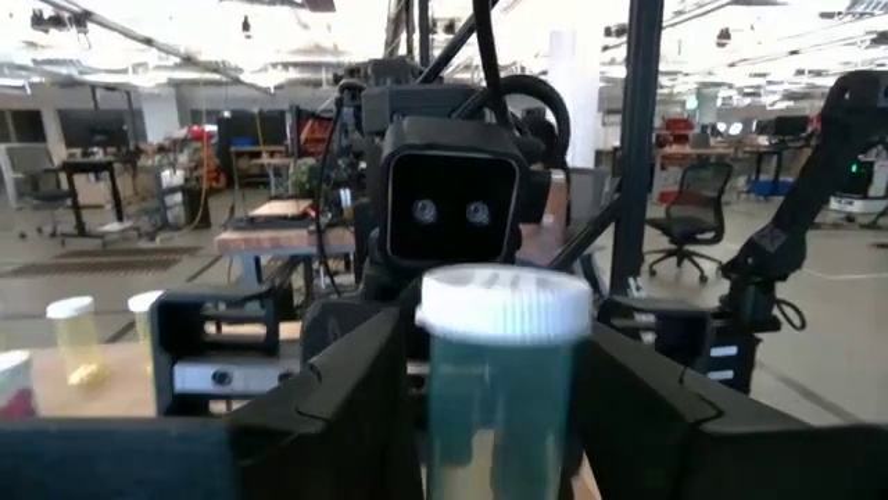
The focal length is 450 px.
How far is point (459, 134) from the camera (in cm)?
15.2
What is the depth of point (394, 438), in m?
0.088
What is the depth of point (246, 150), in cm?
520.6
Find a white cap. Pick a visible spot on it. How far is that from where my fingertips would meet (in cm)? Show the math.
Where the fingertips would meet: at (488, 332), depth ≈ 11.0 cm
White cap: at (494, 304), depth ≈ 8.0 cm
Forward = object depth - fingertip depth = 8.0 - 11.0 = -3.0 cm
Right of the fingertips ≈ -0.2 cm
Down from the fingertips ≈ -1.0 cm
Distance = sqrt(forward^2 + right^2 + down^2) = sqrt((-3.0)^2 + (-0.2)^2 + (-1.0)^2) = 3.2 cm
